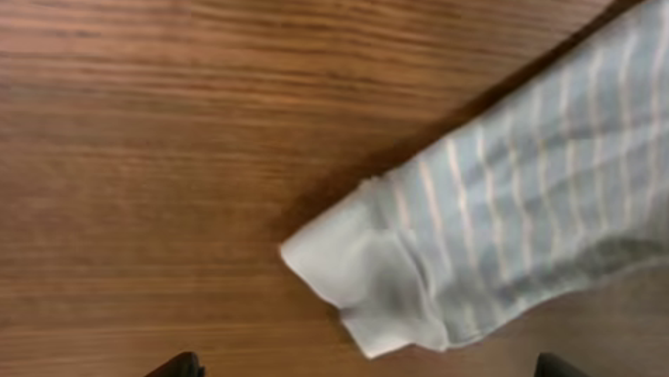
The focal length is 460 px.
From where the picture was taken, point (163, 265) is about fifteen centimetres away.
Point (657, 89) has a depth from the camera of fourteen centimetres.
The distance between the lens and point (85, 56) is twelve centimetres.
In camera coordinates, point (352, 362) has a depth of eighteen centimetres.
Measured from the camera, point (375, 13) is twelve centimetres away.
